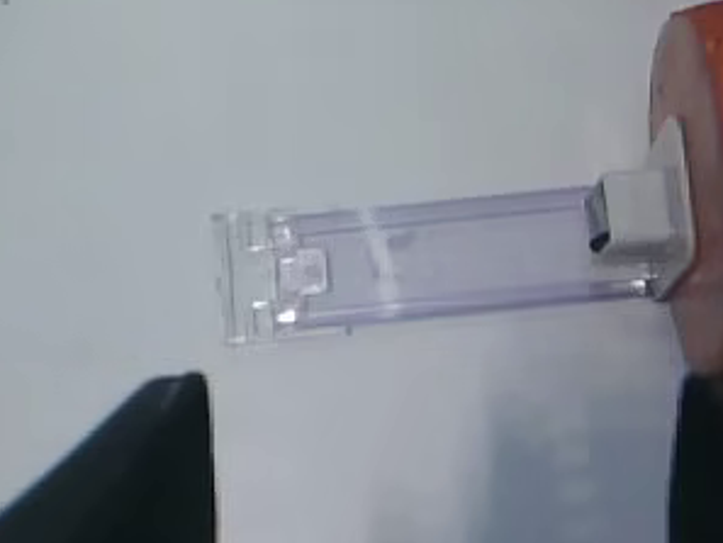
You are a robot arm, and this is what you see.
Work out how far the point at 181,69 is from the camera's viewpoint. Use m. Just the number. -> 0.366
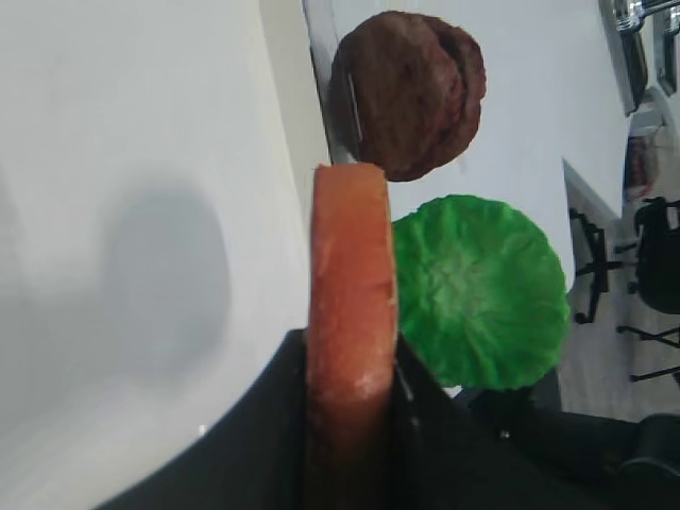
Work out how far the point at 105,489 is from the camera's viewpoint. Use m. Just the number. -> 0.213
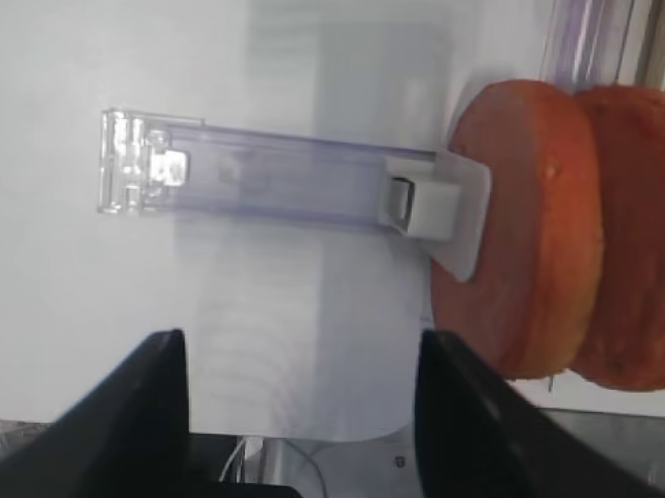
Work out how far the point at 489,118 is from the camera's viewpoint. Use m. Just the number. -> 0.214
